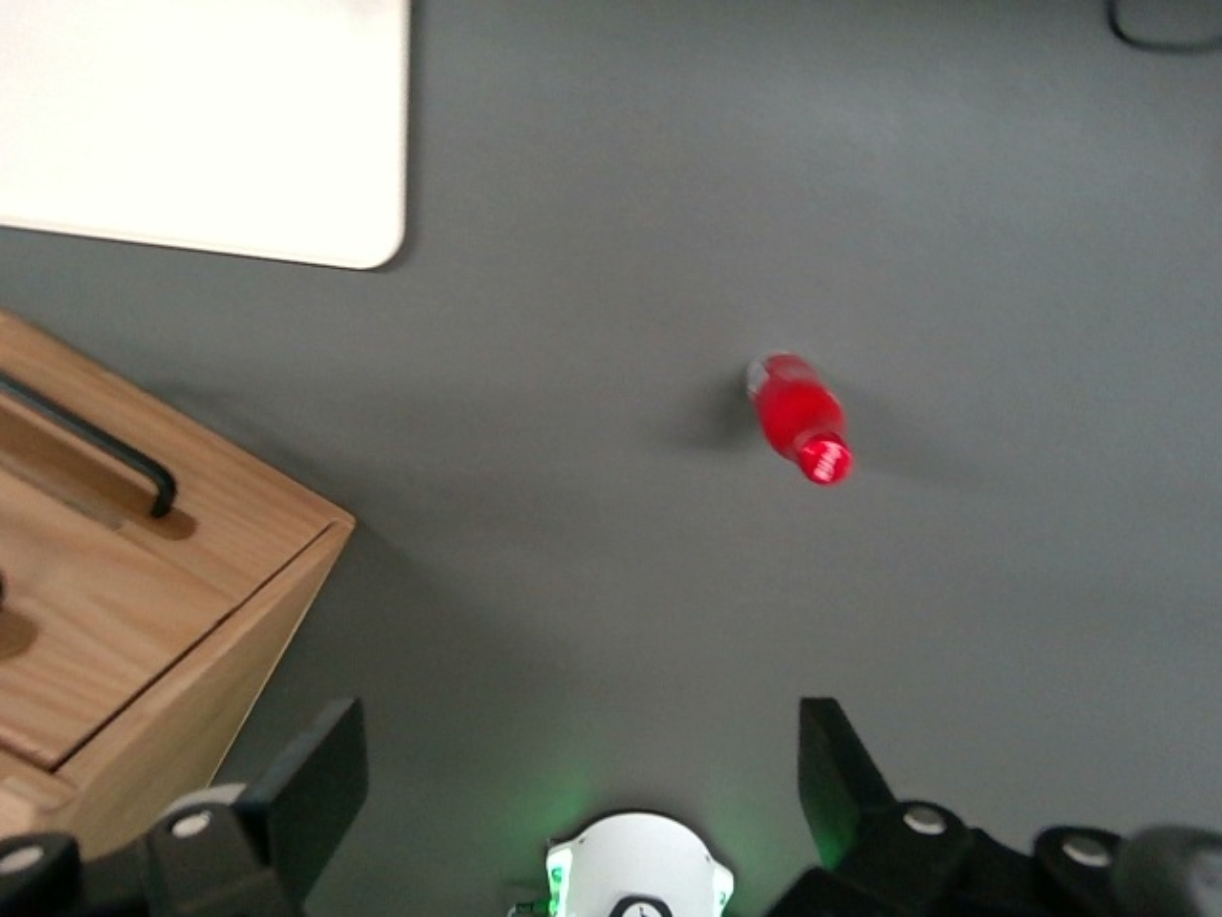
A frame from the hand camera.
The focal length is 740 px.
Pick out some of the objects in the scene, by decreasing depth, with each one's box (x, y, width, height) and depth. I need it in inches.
- white rectangular board: [0, 0, 411, 269], 21.2 in
- red bottle: [747, 353, 106, 132], 17.6 in
- wooden drawer cabinet: [0, 313, 353, 543], 16.1 in

